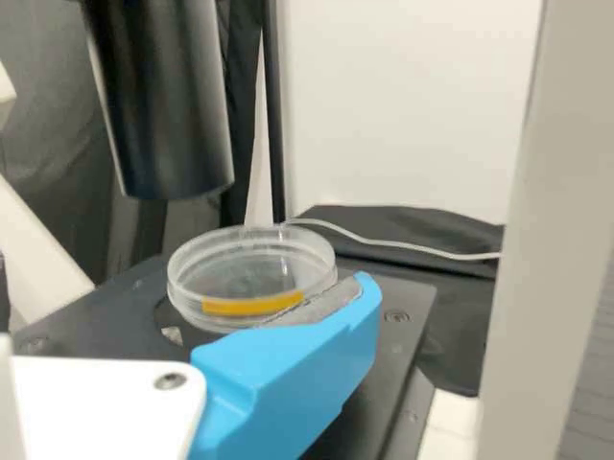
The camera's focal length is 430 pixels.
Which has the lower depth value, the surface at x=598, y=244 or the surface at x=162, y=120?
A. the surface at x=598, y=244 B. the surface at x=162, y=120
A
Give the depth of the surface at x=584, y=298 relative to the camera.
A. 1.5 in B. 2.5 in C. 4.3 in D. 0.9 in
C
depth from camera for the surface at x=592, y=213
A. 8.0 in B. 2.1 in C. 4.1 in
C
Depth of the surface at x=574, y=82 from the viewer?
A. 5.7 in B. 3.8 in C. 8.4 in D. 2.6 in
B
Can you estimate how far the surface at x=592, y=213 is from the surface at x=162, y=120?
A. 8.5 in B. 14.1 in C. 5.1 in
C
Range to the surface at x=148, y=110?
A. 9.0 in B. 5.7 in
B
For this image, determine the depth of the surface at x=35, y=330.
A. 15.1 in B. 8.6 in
B
